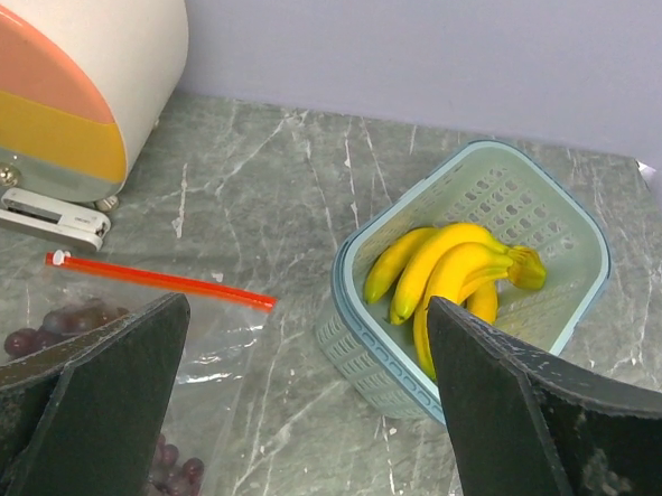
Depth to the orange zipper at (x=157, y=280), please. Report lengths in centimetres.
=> Approximately 35.9 cm.
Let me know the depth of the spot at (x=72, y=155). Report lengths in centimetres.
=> The spot at (x=72, y=155) sits about 38.4 cm away.
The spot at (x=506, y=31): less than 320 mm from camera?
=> nope
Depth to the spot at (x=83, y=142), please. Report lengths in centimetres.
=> The camera is 36.5 cm from the spot at (x=83, y=142).
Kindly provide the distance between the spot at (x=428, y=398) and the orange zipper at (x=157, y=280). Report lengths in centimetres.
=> My estimate is 23.6 cm.
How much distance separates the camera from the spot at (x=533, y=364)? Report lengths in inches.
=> The camera is 3.7 in from the spot at (x=533, y=364).
